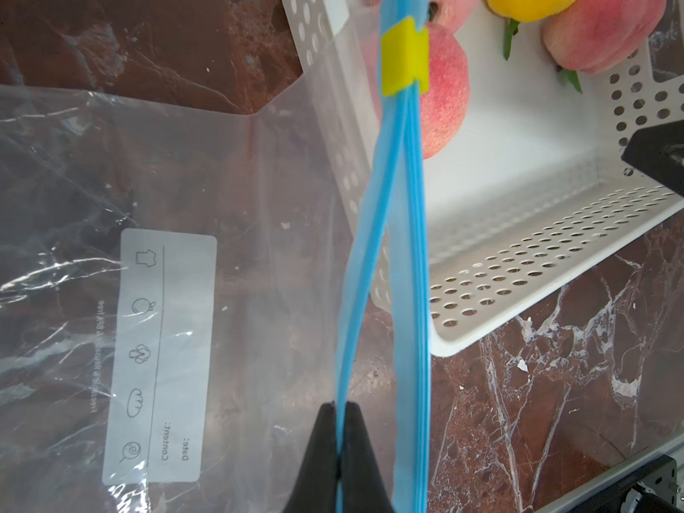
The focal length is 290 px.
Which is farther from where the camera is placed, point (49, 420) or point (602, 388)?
point (602, 388)

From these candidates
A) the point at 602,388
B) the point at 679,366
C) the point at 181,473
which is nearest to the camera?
the point at 181,473

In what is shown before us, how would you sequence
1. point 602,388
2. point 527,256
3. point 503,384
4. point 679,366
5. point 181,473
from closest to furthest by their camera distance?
1. point 181,473
2. point 527,256
3. point 503,384
4. point 602,388
5. point 679,366

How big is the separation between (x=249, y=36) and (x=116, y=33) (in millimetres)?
73

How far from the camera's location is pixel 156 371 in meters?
0.172

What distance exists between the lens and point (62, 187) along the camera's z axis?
6.04 inches

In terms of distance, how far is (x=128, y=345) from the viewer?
16.7cm

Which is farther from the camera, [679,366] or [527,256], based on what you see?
[679,366]

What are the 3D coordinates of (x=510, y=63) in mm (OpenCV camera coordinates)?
(155, -167, 265)

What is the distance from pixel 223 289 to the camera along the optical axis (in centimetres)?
18.4

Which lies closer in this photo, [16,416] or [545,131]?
[16,416]

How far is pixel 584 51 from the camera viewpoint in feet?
0.819

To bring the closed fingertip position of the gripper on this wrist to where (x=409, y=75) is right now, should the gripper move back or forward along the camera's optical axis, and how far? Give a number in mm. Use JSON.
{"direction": "back", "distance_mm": 22}

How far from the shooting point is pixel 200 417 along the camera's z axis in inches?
7.16

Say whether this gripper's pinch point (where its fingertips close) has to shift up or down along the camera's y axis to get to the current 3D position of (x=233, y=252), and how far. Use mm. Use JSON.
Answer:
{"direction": "up", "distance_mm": 53}

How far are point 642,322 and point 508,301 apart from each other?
1.124 feet

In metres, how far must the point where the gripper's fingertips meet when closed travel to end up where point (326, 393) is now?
0.124

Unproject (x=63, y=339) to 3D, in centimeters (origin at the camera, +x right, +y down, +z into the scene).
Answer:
(-15.2, 4.2, 15.6)

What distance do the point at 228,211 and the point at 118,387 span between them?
114 millimetres

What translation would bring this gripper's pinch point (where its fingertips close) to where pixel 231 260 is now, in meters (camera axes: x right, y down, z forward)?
(-0.071, -0.047, 0.090)

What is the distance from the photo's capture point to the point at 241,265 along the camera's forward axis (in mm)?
188

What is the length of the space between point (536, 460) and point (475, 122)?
0.323m

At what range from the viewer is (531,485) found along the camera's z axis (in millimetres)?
298

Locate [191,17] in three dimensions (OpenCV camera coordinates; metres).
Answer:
(-0.091, -0.136, 0.173)

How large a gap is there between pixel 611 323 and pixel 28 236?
0.526 meters

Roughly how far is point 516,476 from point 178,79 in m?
0.426

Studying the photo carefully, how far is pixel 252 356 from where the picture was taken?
192 millimetres
